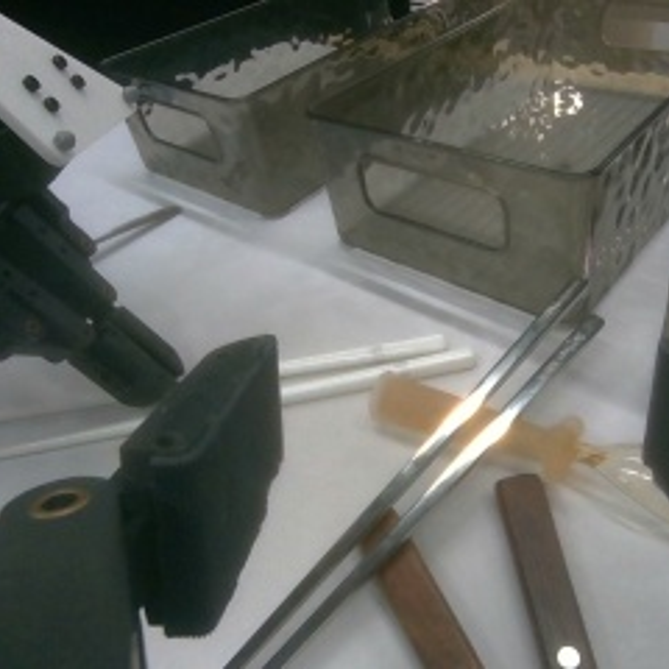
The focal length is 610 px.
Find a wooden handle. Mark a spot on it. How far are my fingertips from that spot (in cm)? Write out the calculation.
Where the fingertips would meet: pixel (457, 370), depth ≈ 11.2 cm
Wooden handle: pixel (564, 642), depth ≈ 16.7 cm
Forward = object depth − fingertip depth = 16.7 − 11.2 = 5.5 cm
Right of the fingertips ≈ 3.4 cm
Down from the fingertips ≈ 7.9 cm
Straight-line distance = √(forward² + right² + down²) = √(5.5² + 3.4² + 7.9²) = 10.2 cm
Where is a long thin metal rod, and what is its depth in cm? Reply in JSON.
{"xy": [572, 296], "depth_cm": 25.4}
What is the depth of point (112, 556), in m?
0.06
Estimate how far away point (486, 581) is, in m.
0.19
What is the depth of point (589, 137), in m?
0.40
